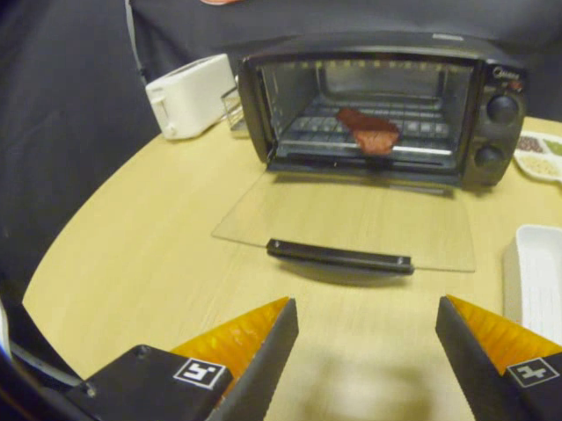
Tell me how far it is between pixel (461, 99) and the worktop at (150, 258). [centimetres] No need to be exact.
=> Approx. 43 cm.
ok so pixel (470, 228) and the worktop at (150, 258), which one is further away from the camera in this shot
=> The worktop at (150, 258).
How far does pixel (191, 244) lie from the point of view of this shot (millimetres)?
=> Approx. 331 mm.
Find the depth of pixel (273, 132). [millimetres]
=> Approx. 367 mm.
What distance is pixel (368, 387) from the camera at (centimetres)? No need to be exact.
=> Approx. 16 cm.
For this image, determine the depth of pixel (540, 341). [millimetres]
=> Approx. 63 mm.
